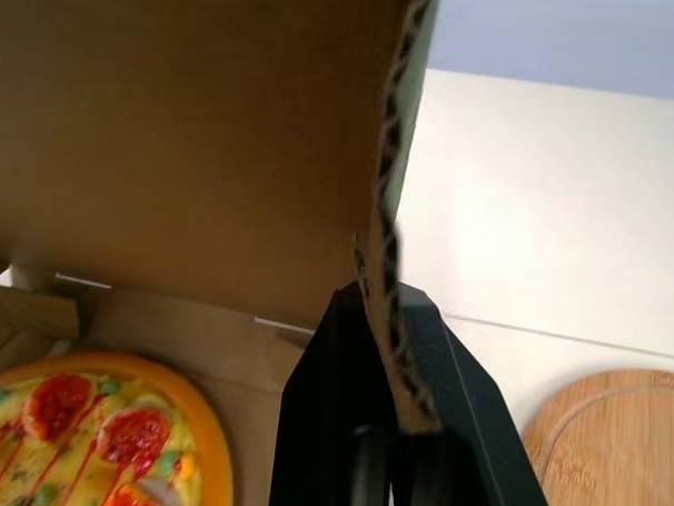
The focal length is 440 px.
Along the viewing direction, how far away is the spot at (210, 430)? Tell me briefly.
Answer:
21.6 cm.
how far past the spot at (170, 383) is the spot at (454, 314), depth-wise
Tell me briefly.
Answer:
by 6.8 cm
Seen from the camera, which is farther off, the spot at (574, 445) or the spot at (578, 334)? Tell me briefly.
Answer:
Looks like the spot at (578, 334).
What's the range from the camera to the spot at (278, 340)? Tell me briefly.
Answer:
Roughly 24.3 cm from the viewpoint.
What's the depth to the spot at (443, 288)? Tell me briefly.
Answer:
I'd estimate 30.5 cm.
